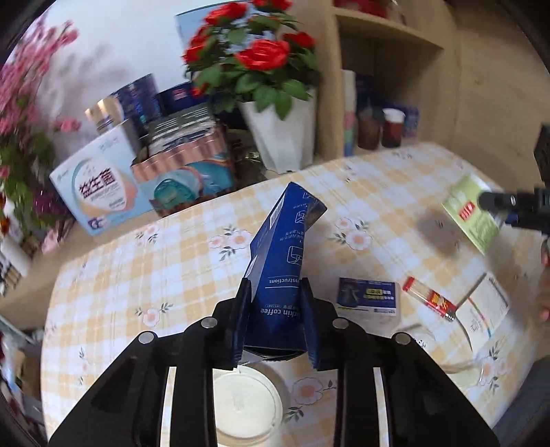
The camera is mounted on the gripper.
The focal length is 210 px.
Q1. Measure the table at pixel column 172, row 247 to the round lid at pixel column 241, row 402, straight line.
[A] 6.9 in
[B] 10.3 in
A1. B

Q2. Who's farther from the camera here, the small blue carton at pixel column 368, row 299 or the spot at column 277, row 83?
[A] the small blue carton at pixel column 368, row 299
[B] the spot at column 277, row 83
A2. B

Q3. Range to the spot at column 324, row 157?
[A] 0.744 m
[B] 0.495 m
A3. B

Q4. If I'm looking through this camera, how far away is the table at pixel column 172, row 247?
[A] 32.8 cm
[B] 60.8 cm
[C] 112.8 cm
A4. A

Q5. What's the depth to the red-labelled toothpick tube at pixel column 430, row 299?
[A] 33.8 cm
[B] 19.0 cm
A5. B

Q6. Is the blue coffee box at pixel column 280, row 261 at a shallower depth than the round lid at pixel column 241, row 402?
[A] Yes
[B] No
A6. A

